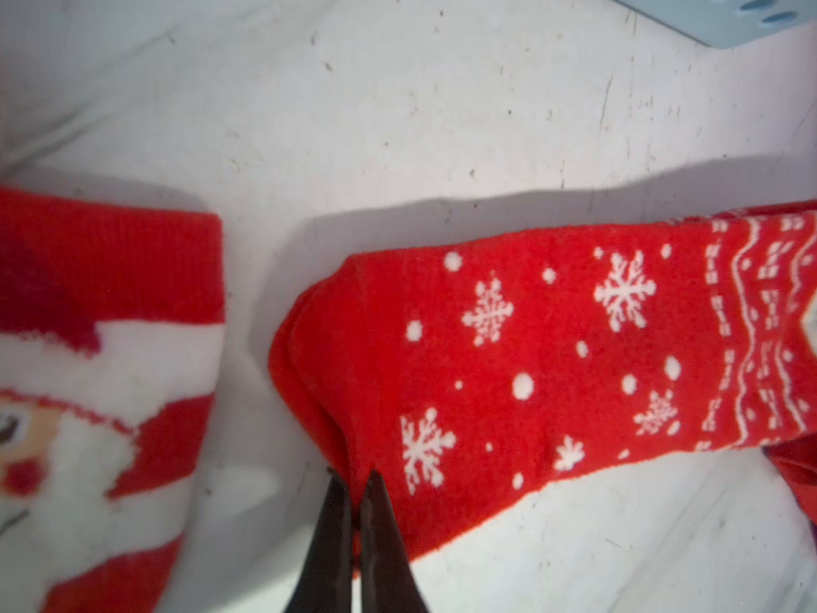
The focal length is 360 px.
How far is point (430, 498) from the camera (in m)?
0.098
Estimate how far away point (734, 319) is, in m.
0.133
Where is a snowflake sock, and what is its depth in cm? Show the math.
Position in the image: (503, 365)
Edge pixels: (552, 229), (625, 462)
Span in the image = √((625 − 552)² + (462 − 229)²) = 244 px
True span ≈ 7.9 cm
Depth = focal length × true span ÷ span in the image = 360 × 7.9 ÷ 244 = 11.7 cm
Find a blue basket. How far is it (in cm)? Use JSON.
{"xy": [725, 12], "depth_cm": 12.3}
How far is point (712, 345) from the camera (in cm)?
12.9
